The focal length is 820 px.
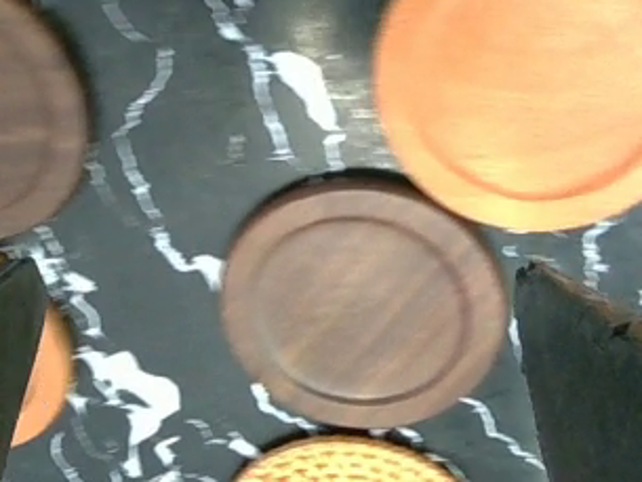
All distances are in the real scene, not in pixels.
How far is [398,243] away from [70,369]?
0.415 feet

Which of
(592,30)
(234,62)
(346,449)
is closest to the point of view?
(592,30)

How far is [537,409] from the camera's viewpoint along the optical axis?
0.14 meters

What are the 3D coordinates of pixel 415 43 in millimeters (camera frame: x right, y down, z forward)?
(25, -53, 217)

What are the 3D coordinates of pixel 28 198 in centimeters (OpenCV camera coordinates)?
(-9.2, -1.3, 25.4)

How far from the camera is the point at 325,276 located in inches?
10.11

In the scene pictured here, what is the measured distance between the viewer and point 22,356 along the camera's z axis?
0.458ft

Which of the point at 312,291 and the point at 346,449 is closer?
the point at 312,291

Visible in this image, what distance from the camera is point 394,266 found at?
252 millimetres

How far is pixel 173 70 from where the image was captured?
23.6 centimetres

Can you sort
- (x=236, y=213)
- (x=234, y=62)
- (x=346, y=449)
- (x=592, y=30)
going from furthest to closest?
(x=346, y=449) → (x=236, y=213) → (x=234, y=62) → (x=592, y=30)

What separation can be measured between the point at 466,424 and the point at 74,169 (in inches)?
6.04

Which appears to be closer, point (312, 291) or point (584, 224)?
point (584, 224)

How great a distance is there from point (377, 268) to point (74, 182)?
97 mm

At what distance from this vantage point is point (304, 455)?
11.47 inches

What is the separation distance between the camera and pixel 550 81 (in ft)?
0.72

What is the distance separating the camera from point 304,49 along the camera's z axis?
0.23 meters

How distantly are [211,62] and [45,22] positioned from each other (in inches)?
1.95

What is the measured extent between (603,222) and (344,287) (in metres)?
0.08

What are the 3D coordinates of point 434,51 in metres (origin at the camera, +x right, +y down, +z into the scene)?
(0.030, -0.051, 0.218)

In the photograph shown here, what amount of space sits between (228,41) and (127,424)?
150 mm

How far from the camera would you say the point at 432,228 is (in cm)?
24.3

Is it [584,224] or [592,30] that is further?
[584,224]
